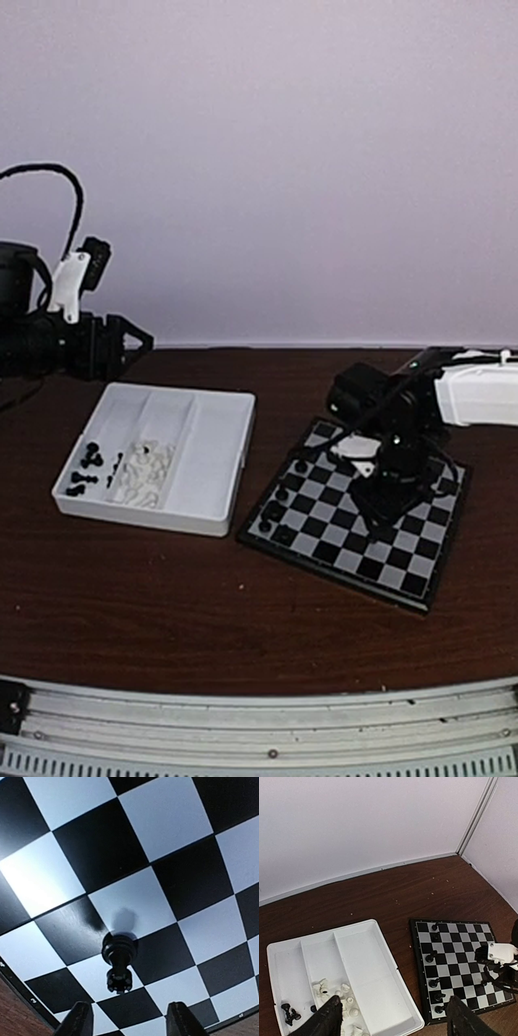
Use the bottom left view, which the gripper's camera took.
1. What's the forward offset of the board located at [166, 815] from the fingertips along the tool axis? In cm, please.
4.2
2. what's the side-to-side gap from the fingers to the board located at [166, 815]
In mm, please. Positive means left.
-15
